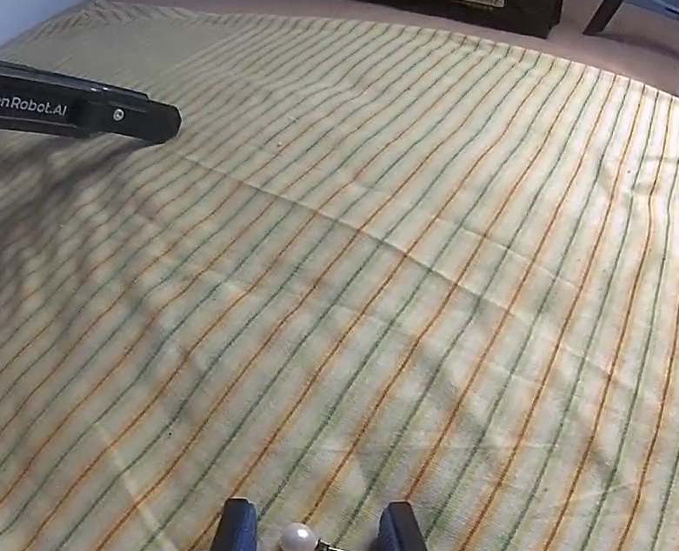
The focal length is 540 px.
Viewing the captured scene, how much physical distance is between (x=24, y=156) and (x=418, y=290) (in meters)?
0.218

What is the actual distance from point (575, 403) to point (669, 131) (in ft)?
0.652

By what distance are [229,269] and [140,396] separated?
0.053 meters

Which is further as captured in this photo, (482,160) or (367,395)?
(482,160)

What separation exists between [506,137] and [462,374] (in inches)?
5.23

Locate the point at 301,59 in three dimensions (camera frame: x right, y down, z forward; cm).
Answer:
(-2.1, -12.8, 29.6)

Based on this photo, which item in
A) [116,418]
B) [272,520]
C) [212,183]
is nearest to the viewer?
[272,520]

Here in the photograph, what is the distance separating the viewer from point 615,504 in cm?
11.5

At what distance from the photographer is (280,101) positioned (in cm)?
25.8

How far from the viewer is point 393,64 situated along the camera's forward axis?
28.8 centimetres

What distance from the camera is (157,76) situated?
292 mm

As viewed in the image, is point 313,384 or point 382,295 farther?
point 382,295

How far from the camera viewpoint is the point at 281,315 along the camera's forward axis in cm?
16.1

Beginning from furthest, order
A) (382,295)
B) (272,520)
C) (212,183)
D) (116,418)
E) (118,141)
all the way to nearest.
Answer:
(118,141) → (212,183) → (382,295) → (116,418) → (272,520)

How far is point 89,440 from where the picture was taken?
134 mm

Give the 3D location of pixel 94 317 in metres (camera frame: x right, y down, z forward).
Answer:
(-0.082, 0.012, 0.165)

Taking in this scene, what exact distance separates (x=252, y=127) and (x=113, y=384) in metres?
0.141

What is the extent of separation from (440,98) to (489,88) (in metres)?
0.032

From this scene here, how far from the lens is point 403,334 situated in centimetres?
15.4

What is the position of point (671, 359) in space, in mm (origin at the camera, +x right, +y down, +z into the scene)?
(106, 22, 145)

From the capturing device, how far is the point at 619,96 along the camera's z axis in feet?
0.889

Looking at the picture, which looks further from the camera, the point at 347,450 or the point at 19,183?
the point at 19,183

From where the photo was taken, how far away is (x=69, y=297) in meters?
0.173
